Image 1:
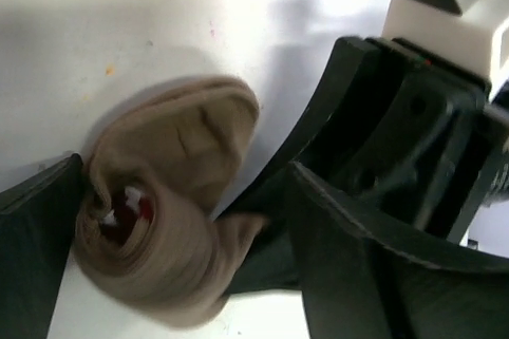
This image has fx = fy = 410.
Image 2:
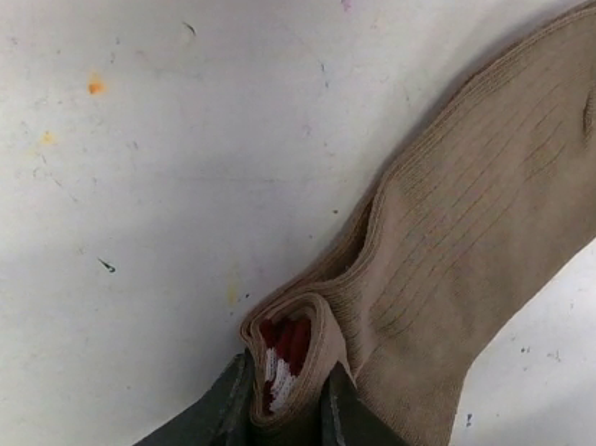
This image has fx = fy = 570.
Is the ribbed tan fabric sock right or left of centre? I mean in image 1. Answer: left
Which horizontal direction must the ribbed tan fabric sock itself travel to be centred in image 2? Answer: left
